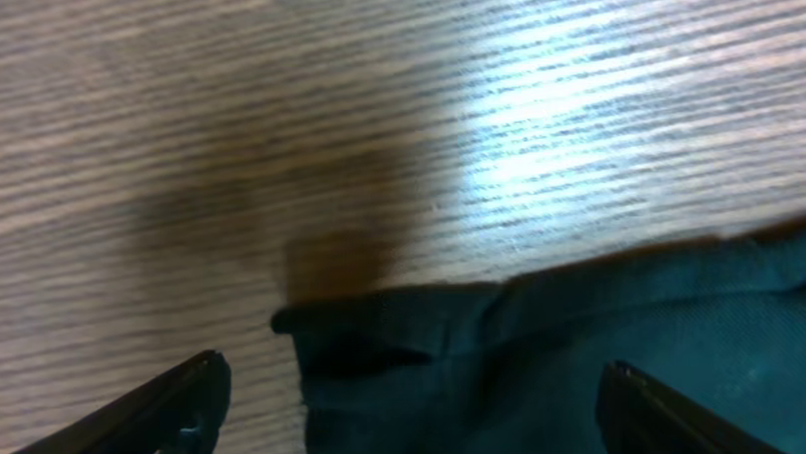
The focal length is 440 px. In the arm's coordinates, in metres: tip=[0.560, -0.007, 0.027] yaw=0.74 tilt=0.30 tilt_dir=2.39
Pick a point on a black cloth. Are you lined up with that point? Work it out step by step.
Black cloth: at (451, 369)
Spot straight below the gripper: (415, 327)
Offset right in the picture ≈ 0.011 m
Offset up in the picture ≈ -0.013 m
Picture right, in the arm's axes = (cos(yaw), sin(yaw)) = (cos(0.74), sin(0.74)) = (0.738, 0.674)
Picture up, in the arm's axes = (-sin(yaw), cos(yaw)) = (-0.674, 0.738)
Move = offset right · picture right + offset up · picture up = 0.011 · (0.738, 0.674) + (-0.013) · (-0.674, 0.738) = (0.017, -0.002) m
Goal = tip + move = (0.560, -0.007) + (0.017, -0.002) = (0.577, -0.009) m
Distance to move = √(0.017² + (-0.002)²) = 0.017 m
Lined up (within 0.02 m)? 0.017 < 0.02, so yes
